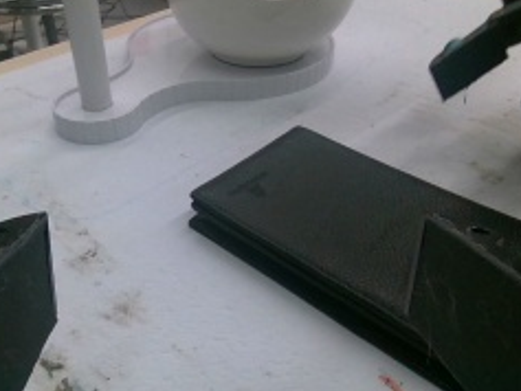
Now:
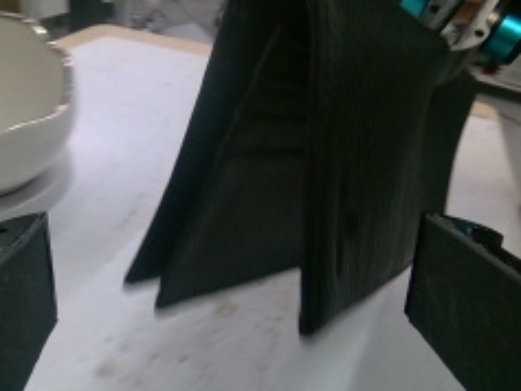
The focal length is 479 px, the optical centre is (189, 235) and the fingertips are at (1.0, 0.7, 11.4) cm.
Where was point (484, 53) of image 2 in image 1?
out of view
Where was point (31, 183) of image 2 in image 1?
[300, 59]
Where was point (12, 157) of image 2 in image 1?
[295, 24]
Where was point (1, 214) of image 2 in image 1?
[274, 78]
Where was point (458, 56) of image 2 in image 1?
out of view
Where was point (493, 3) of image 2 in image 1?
out of view
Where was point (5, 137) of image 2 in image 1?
[299, 0]
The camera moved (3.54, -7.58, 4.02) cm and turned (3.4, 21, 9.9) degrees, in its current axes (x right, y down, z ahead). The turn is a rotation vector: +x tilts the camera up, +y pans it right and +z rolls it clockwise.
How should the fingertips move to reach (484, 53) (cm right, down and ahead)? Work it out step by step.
Same point in image 1: out of view, so can't triangulate
Estimated depth ≈ 18.5 cm
Right of the camera = (x - centre x) · depth / focal length = (484 - 189) · 18.5 / 479 = 11.4 cm
Down from the camera = (y - centre y) · depth / focal length = (53 - 235) · 18.5 / 479 = -7.0 cm
From the fingertips = (right, down, depth) - fingertips = (11.4, -7.0, 18.5) - (1.0, 0.7, 11.4) = (10.4, -7.7, 7.1) cm
Between the fingers? no
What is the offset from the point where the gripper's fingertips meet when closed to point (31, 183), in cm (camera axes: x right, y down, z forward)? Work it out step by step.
Same point in image 1: (300, 59)
Lens distortion: small
Corrected for the turn = (300, 59) rotated by (-3.4, -21, -9.9) degrees = (94, 91)
Disparity in y = 91 - 183 = -92 px
Pixels from centre = 91 - 235 = -144 px
Depth = (focal length · move down - pixels from centre · move ahead) / disparity = (479 · (-7.58) - (-144) · 4.02) / (-92) = (-3630.82 - (-578.88)) / (-92) = -3051.94 / (-92) = 33.2 cm
Right of the camera = (x - centre x) · depth / focal length = (31 - 189) · 33.2 / 479 = -11.0 cm
Down from the camera = (y - centre y) · depth / focal length = (183 - 235) · 33.2 / 479 = -3.6 cm
From the fingertips = (right, down, depth) - fingertips = (-11.0, -3.6, 33.2) - (1.0, 0.7, 11.4) = (-12.0, -4.3, 21.8) cm
Between the fingers? no
